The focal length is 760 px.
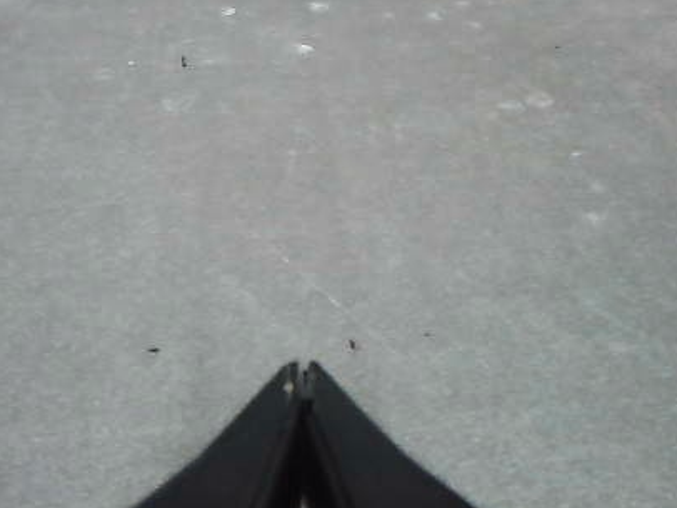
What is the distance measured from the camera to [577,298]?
0.986ft

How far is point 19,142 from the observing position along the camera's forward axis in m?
0.39

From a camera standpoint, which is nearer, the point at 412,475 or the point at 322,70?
the point at 412,475

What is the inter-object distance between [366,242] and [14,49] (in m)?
0.30

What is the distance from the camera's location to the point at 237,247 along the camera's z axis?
0.32m

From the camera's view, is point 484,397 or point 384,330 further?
point 384,330

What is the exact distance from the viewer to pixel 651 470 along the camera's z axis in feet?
0.79

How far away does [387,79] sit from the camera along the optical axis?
450 mm

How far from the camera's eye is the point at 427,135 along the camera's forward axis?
0.40 metres

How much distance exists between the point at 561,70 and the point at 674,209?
14.4 centimetres

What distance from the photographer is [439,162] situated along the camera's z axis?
1.240 feet

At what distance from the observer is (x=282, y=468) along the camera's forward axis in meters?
0.10

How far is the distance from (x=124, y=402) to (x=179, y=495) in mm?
179

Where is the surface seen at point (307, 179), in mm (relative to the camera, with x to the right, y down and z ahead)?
(-15, -36, 364)

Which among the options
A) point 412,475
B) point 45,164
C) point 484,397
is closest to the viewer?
point 412,475

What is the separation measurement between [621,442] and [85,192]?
0.25 metres

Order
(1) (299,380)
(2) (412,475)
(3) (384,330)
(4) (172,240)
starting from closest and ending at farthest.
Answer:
(2) (412,475) < (1) (299,380) < (3) (384,330) < (4) (172,240)

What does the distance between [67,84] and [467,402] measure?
31.1cm

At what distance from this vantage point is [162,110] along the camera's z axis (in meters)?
0.42

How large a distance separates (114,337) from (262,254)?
7.2 centimetres

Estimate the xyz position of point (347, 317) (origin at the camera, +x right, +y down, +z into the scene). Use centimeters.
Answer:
(0.3, 2.4, 29.0)

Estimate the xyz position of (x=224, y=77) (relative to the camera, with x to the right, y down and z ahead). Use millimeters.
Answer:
(-69, -107, 450)
